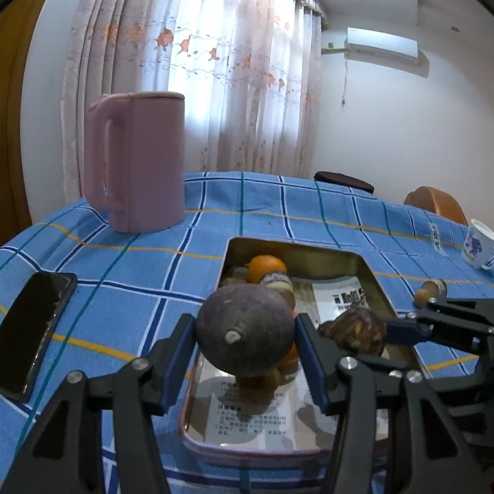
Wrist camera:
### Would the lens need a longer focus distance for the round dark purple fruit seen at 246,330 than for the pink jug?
no

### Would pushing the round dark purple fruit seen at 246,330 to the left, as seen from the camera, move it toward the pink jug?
yes

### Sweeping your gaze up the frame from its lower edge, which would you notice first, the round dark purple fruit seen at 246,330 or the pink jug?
the round dark purple fruit

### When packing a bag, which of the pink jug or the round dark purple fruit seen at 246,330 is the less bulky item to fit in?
the round dark purple fruit

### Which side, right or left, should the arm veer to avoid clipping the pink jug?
right

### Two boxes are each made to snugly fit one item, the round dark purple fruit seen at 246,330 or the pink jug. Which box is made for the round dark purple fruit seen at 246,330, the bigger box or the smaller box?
the smaller box

